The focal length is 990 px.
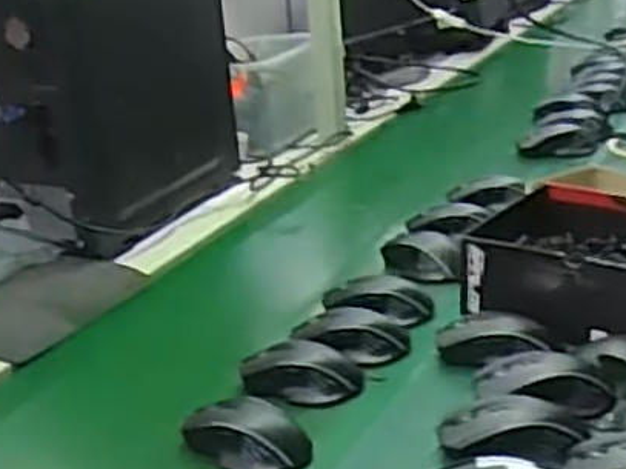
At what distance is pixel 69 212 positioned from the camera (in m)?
1.212

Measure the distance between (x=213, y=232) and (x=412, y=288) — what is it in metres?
0.339

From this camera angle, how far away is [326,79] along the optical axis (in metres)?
1.585

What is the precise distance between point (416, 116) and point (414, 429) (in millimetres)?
1055

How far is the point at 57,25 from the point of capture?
1.117 m

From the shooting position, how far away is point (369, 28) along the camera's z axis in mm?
1858

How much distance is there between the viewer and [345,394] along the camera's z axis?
2.921 feet

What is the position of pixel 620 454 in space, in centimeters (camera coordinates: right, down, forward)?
(22.5, 16.1, 72.2)

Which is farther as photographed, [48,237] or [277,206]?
[277,206]

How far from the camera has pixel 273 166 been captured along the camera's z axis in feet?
4.871

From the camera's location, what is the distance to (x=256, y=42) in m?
1.763

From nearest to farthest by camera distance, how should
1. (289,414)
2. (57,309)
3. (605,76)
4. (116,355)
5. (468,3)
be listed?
1. (289,414)
2. (116,355)
3. (57,309)
4. (605,76)
5. (468,3)

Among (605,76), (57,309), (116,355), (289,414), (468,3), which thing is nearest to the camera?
(289,414)

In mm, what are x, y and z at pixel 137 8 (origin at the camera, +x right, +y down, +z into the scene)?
(-213, -272, 1213)

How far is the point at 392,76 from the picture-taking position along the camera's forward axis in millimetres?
1947

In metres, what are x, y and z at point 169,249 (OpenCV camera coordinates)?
(-0.183, 0.020, 1.253)

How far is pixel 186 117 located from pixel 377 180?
14.10 inches

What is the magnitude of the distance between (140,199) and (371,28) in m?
0.757

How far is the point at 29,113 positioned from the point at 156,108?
172 millimetres

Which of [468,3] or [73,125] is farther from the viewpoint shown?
[468,3]

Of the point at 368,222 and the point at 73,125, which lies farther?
the point at 368,222

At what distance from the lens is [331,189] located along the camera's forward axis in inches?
58.38

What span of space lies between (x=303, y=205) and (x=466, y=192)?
23.6 cm
